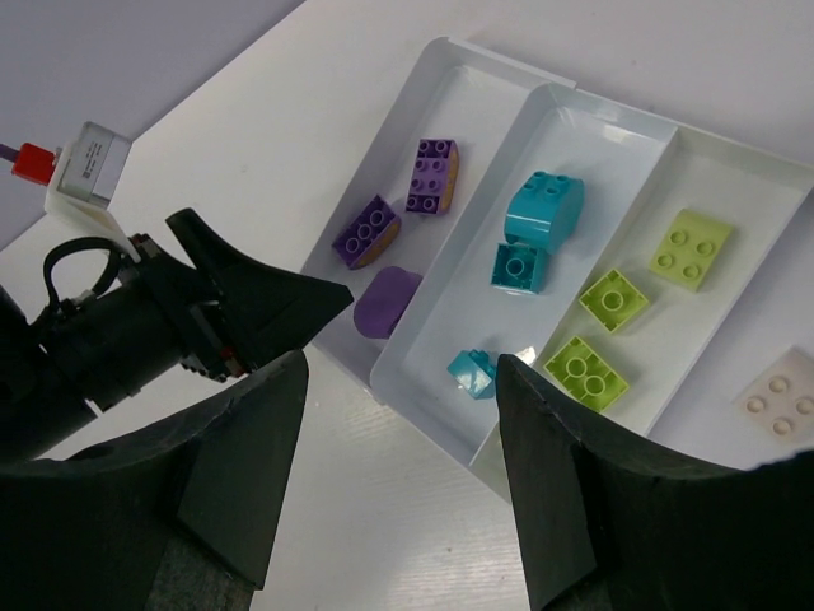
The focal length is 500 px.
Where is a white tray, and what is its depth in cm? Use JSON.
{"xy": [518, 120], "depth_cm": 35.9}
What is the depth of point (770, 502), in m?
0.037
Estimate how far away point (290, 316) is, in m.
0.294
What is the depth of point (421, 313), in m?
0.399
